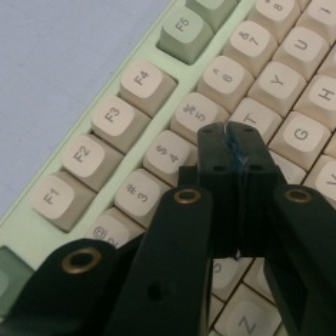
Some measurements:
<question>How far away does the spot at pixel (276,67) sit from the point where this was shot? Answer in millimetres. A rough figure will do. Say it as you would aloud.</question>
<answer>One hundred seventeen millimetres</answer>
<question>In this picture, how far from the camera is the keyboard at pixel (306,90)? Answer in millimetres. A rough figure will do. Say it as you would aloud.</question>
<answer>One hundred fourteen millimetres</answer>
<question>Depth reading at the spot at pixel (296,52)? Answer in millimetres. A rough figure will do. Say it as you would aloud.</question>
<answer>One hundred seventeen millimetres</answer>
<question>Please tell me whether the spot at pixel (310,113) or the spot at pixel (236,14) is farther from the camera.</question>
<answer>The spot at pixel (236,14)</answer>
